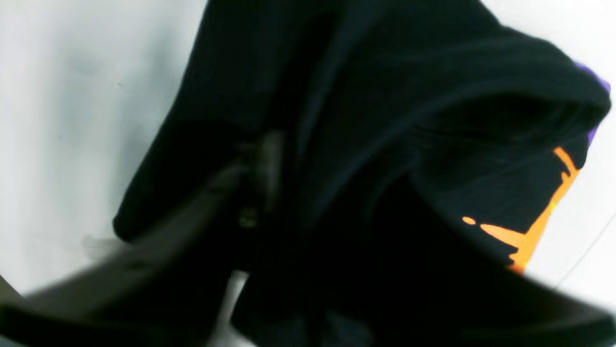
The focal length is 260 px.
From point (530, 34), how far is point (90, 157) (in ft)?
0.85

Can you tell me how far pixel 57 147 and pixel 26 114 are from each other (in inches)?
0.91

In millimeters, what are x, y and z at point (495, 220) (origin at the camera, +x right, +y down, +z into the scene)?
(114, 28, 159)

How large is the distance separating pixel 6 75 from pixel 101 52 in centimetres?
5.4

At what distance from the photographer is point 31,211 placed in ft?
0.52

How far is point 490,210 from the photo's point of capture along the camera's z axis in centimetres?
15.7

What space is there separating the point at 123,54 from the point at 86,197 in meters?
0.09

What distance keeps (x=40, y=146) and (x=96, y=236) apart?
61 millimetres

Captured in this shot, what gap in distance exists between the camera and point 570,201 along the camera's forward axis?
0.567 ft

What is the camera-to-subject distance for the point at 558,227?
17.7 cm

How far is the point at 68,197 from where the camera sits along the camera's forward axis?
156 millimetres

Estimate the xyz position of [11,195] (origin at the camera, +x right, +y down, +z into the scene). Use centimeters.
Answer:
(-17.7, 1.3, 15.4)

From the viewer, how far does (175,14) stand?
141 millimetres

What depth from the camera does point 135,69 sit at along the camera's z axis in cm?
14.5

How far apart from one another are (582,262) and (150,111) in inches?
11.94

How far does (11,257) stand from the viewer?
164mm

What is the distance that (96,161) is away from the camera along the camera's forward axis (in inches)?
6.04

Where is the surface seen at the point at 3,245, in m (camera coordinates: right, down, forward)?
(-0.191, 0.045, 0.161)
